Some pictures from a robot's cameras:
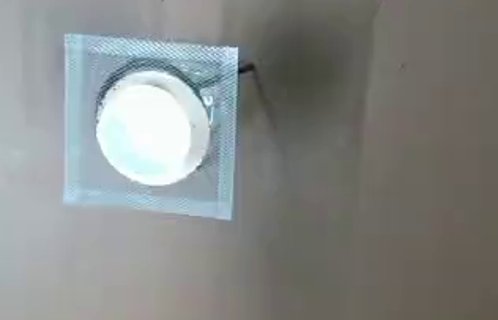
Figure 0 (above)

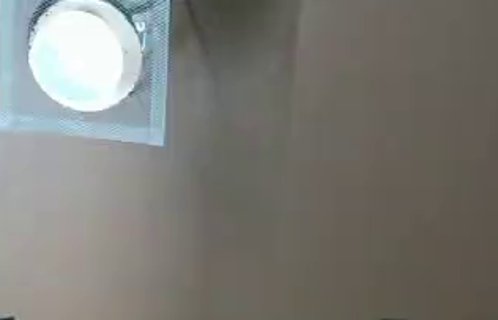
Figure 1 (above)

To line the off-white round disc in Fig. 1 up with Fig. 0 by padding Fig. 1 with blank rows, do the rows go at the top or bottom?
top
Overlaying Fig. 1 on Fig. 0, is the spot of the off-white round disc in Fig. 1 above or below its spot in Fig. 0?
above
